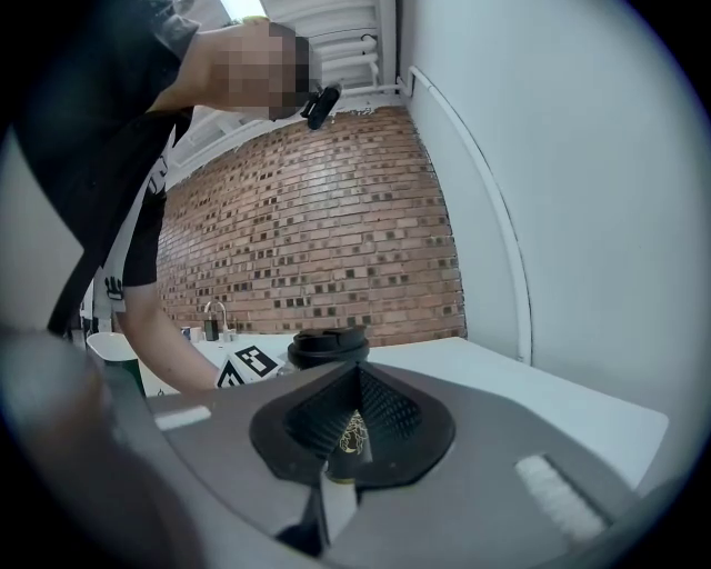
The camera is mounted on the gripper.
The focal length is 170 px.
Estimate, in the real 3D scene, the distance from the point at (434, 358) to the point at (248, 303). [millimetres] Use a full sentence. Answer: The estimated distance from the point at (248, 303) to the point at (434, 358) is 988 mm.
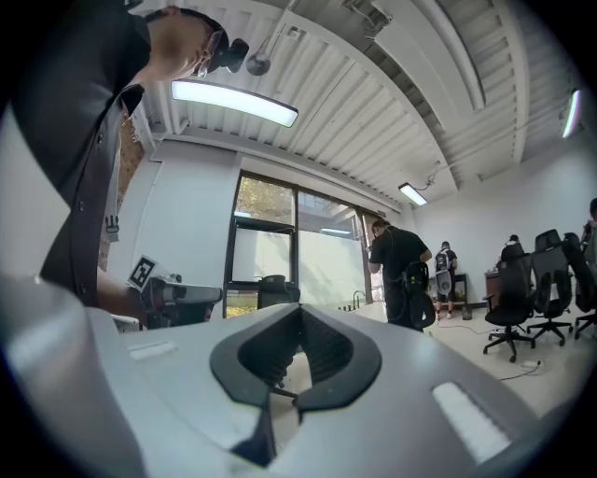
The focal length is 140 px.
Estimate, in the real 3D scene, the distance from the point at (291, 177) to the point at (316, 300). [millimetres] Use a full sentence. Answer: The estimated distance from the point at (316, 300) to the point at (291, 177) is 1949 mm.
